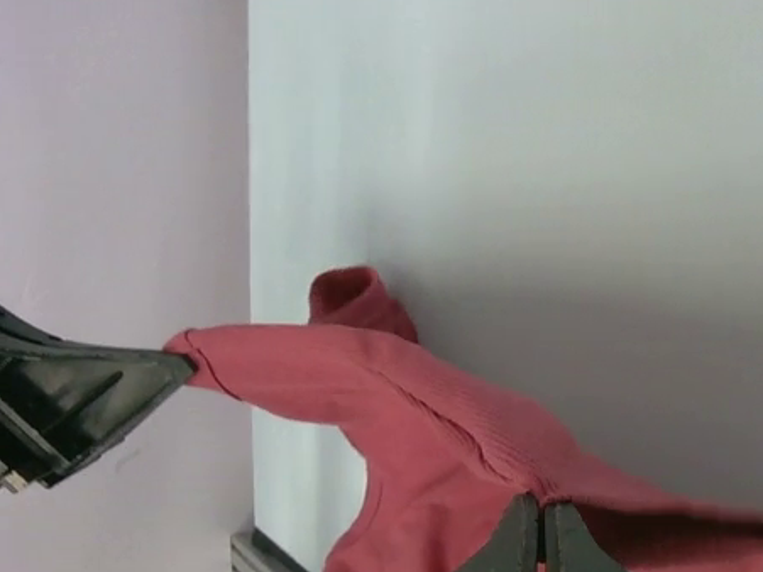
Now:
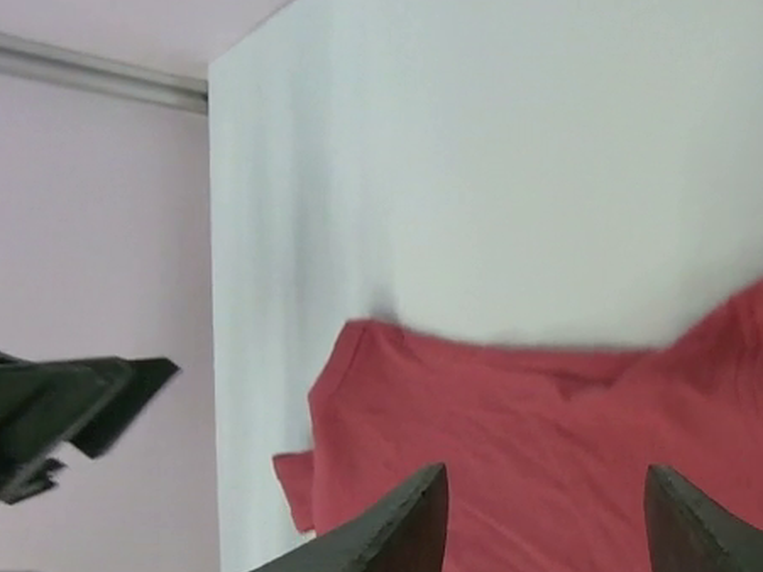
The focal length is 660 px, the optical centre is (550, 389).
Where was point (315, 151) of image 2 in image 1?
out of view
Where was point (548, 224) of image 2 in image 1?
out of view
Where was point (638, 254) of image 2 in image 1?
out of view
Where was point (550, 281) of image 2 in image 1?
out of view
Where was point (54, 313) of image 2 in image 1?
[90, 102]
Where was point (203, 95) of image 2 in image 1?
out of view
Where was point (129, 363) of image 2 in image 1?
moved
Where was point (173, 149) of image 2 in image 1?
out of view
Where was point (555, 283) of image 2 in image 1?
out of view
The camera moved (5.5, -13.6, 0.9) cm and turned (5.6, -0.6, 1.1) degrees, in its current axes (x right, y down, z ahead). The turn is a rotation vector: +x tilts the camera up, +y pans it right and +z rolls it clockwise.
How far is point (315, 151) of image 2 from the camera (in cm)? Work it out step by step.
Match in image 1: out of view, so can't triangulate
Depth ≈ 52.3 cm
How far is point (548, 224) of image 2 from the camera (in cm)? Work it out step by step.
Match in image 1: out of view, so can't triangulate
Depth ≈ 34.3 cm
